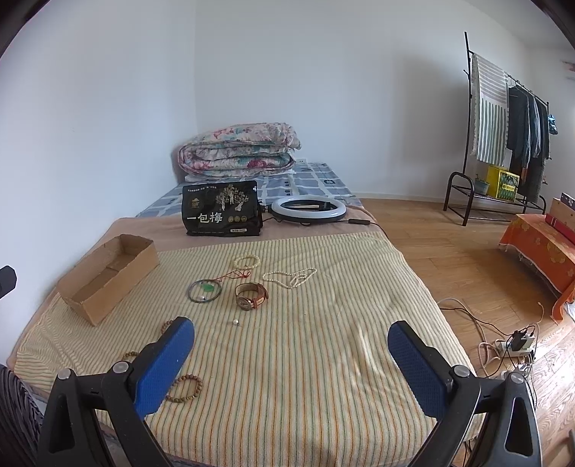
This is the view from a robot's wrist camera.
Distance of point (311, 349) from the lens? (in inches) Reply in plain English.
The estimated depth of point (311, 349) from the camera is 12.5 in.

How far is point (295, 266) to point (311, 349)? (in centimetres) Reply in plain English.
The actual distance between point (295, 266) and point (311, 349) is close to 22.0 cm.

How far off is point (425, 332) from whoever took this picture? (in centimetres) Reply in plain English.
The depth of point (425, 332) is 32.3 cm.

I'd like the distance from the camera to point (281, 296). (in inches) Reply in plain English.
Along the camera's viewing axis, point (281, 296) is 16.8 in out.

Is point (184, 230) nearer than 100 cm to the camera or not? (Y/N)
Y

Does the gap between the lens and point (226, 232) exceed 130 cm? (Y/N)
N

